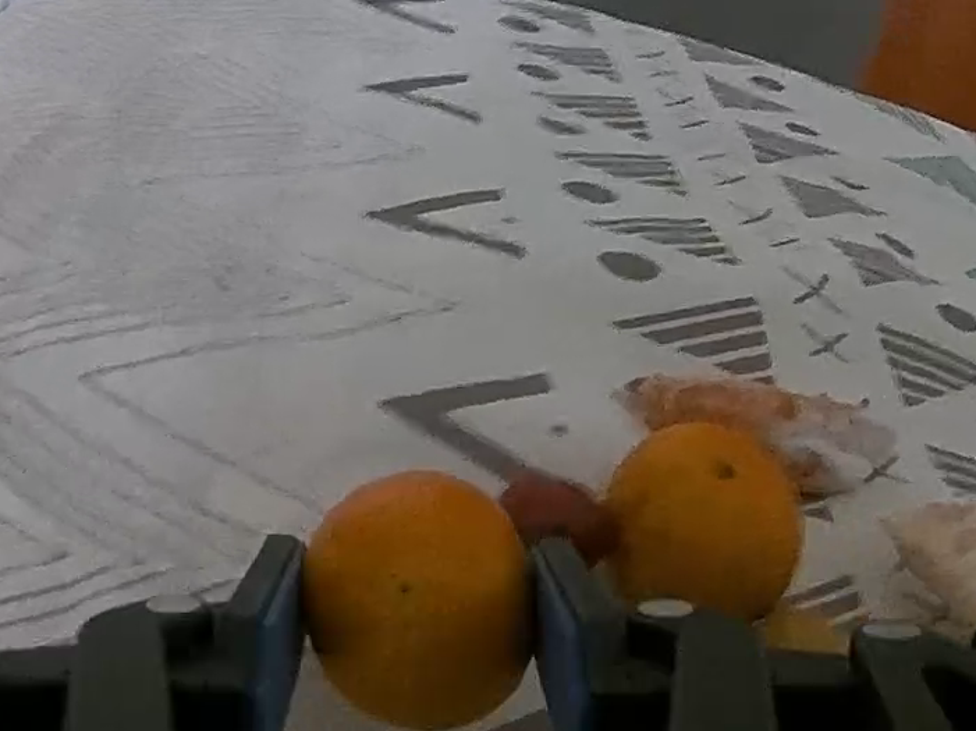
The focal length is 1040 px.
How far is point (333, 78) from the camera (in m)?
0.363
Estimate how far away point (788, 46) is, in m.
1.738
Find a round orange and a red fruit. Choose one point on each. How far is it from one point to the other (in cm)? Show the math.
Round orange: pixel (415, 571), depth ~ 13.2 cm
Red fruit: pixel (561, 508), depth ~ 20.0 cm
Difference across the image ~ 2.8 cm
Depth difference = 20.0 - 13.2 = 6.8 cm
Distance = sqrt(difference across the image**2 + depth difference**2) = sqrt(2.8**2 + 6.8**2) = 7.4 cm
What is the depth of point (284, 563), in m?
0.135
